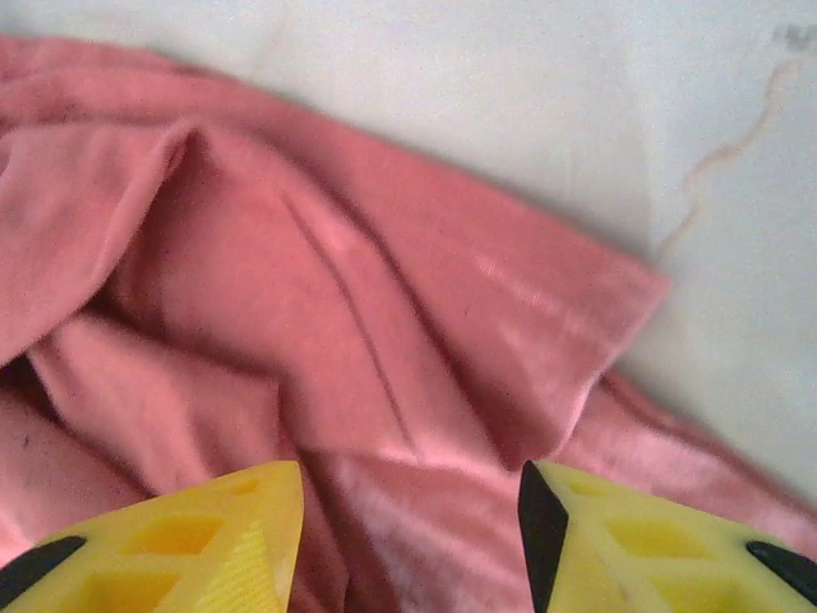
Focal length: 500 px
The left/right gap between the gripper fingers and the pink cloth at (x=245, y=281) measures 52 mm to the left.
Only counting the approach direction, the pink cloth is forward of the fingertip plane by 75 mm.
From the hand camera's perspective, the pink cloth is offset from the gripper centerline by 9 mm up.
